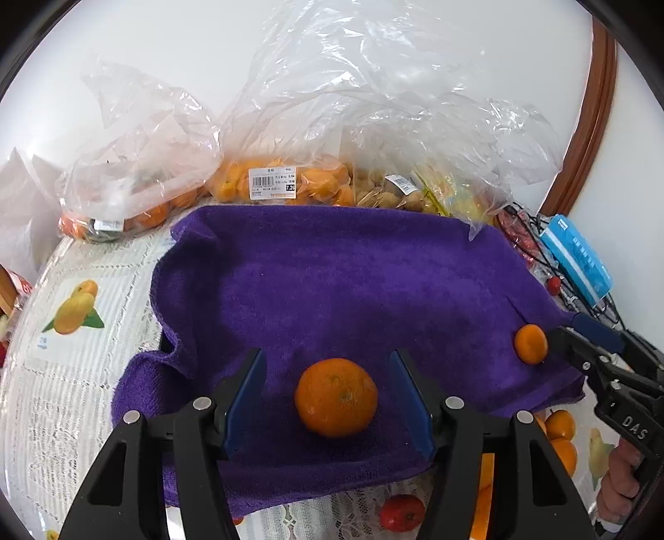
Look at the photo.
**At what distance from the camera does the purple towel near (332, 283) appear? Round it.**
Estimated at 21cm.

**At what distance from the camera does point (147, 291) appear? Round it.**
Estimated at 17cm.

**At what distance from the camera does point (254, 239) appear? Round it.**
Estimated at 22cm.

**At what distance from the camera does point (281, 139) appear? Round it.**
Estimated at 22cm.

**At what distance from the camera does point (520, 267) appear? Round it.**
Estimated at 23cm.

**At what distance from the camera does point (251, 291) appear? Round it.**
Estimated at 19cm.

